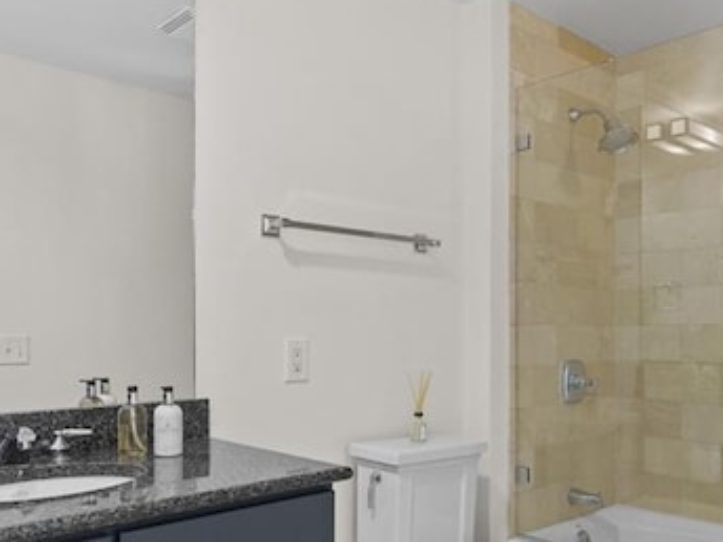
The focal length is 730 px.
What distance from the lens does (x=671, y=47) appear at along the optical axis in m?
2.64

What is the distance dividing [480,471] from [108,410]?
4.51 feet

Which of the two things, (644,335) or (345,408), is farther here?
(644,335)

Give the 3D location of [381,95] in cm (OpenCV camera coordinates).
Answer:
(6, -56, 240)

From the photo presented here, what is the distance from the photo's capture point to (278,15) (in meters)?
2.12

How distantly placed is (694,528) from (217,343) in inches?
72.2

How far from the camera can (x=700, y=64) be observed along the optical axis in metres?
2.60

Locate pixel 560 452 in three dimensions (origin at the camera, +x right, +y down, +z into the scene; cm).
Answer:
(74, 68, 267)

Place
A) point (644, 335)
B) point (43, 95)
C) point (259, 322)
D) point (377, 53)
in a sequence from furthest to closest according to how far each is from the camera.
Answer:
point (644, 335) > point (377, 53) > point (259, 322) > point (43, 95)

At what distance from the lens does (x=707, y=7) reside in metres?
2.73

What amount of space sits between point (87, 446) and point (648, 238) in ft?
7.26

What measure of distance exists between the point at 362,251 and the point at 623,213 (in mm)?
1210

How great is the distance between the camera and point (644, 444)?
9.24 ft

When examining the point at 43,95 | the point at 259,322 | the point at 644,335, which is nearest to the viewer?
the point at 43,95

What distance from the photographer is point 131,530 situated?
1085 millimetres

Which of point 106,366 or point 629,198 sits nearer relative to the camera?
point 106,366

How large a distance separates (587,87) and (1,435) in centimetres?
224

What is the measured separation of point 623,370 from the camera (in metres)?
2.84

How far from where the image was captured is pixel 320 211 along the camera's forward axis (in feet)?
7.18

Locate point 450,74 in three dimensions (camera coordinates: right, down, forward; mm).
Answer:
(318, -693, 2643)

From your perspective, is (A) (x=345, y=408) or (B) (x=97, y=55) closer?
(B) (x=97, y=55)

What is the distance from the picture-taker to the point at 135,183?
1805mm

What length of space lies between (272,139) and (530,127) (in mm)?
1054
